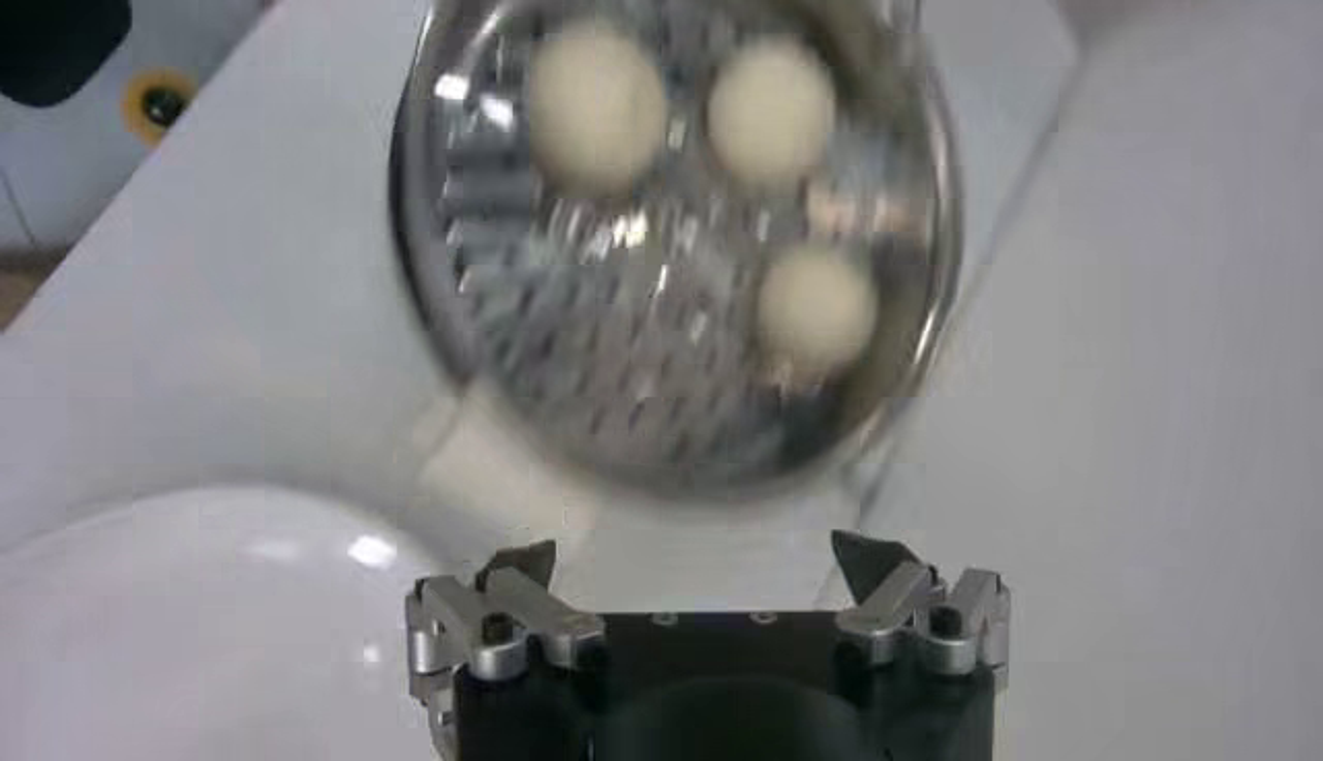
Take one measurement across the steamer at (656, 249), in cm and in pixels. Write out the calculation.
Physical size ~ 30.2 cm
Edges: (400, 249), (960, 249)
Size in pixels = 960 - 400 = 560 px
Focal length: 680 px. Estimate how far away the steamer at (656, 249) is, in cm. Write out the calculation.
Depth = focal length * physical size / size in pixels = 680 * 30.2 / 560 = 36.7 cm
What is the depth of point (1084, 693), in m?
0.425
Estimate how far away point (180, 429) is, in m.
0.412
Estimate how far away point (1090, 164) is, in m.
0.667
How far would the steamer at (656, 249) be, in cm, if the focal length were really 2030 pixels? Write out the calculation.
Depth = focal length * physical size / size in pixels = 2030 * 30.2 / 560 = 109.5 cm
